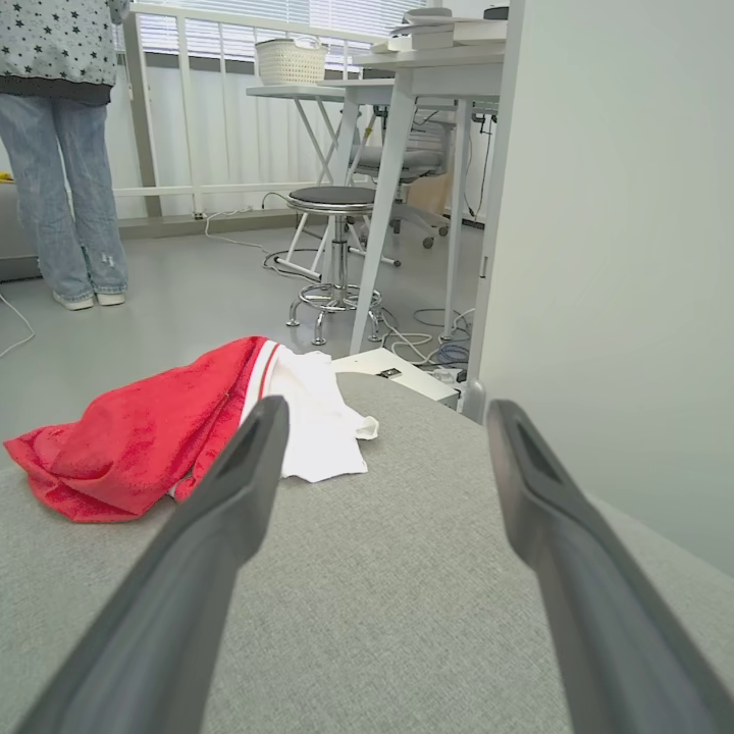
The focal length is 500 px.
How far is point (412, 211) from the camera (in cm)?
280.8
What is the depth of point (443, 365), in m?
1.458
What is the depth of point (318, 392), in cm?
45.5
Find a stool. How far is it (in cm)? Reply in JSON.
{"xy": [342, 202], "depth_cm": 141.9}
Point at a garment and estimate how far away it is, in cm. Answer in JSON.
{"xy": [47, 125], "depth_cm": 148.4}
